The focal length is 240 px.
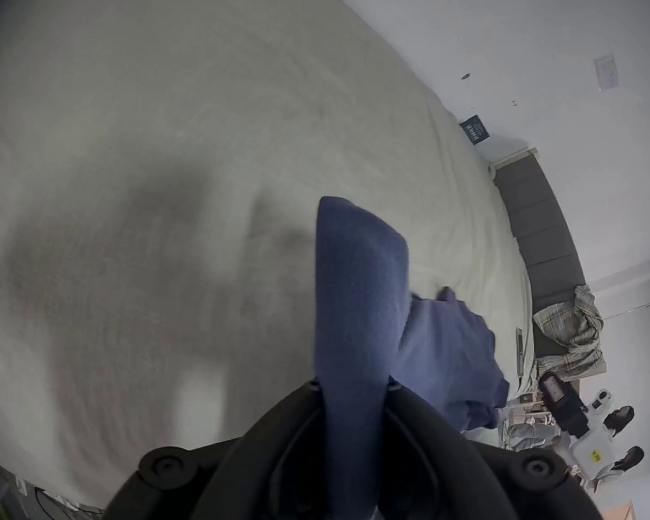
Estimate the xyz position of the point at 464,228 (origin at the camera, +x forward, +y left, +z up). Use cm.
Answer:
(44.5, -28.4, 6.6)

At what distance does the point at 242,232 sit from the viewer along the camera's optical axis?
15.2 centimetres

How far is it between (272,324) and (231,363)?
37mm

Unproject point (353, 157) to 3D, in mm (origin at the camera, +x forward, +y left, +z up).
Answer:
(248, -29, 110)

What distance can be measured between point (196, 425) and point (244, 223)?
0.126 metres

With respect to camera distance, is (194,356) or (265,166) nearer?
(194,356)

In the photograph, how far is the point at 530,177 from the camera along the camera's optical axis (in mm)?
922

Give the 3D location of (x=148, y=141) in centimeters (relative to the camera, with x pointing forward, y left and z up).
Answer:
(11.9, 11.4, 7.4)

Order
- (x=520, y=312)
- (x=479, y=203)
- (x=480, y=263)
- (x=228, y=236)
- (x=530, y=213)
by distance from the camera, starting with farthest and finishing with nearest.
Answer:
(x=530, y=213) → (x=520, y=312) → (x=479, y=203) → (x=480, y=263) → (x=228, y=236)

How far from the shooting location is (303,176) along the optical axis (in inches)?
7.72

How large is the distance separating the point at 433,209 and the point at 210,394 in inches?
14.53

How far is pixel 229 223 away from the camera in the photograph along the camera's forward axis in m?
0.147

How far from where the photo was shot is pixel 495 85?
29.64 inches

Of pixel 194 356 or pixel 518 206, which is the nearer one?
pixel 194 356

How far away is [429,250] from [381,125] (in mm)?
195

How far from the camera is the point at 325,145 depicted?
0.730 ft

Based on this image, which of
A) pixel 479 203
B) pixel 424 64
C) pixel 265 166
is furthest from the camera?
pixel 424 64

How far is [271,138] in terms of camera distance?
0.182 m

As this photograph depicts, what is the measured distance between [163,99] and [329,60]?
260mm

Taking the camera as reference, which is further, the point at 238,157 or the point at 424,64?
the point at 424,64

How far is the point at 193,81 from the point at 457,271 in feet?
1.393

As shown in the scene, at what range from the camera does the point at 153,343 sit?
0.104m

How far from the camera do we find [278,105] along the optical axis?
0.195 meters
